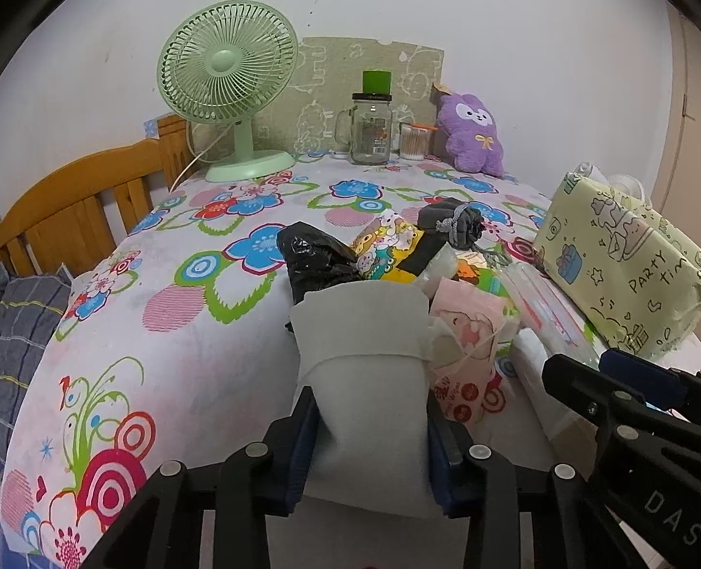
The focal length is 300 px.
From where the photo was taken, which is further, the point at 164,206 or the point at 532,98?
the point at 532,98

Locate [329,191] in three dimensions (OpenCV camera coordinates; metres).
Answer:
(-0.029, -0.127, 0.387)

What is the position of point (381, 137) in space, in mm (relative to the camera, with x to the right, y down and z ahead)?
(53, -271, 489)

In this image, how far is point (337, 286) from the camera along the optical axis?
113mm

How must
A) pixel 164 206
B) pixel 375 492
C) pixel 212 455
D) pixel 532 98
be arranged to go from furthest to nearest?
pixel 532 98, pixel 164 206, pixel 212 455, pixel 375 492

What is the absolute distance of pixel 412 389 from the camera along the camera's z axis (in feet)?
0.299

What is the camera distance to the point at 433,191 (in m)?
0.406

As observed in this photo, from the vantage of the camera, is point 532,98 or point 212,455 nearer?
point 212,455

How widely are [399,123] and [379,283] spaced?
0.634 metres

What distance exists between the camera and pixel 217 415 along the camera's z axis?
129 millimetres

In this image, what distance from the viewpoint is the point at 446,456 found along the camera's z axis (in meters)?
0.068

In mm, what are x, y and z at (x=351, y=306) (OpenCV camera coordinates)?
(1, 8, 106)

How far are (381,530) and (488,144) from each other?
2.110 ft

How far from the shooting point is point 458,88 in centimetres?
55.9

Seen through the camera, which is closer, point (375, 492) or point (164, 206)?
point (375, 492)

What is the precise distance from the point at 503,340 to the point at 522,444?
2.65 inches

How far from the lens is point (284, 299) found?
20.3 cm

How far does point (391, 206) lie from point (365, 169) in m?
0.184

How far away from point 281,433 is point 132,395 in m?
0.124

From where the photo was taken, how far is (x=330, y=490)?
0.080m

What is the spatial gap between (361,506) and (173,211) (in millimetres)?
427

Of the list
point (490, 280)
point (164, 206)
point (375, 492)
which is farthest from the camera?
point (164, 206)

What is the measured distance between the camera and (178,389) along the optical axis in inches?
5.48
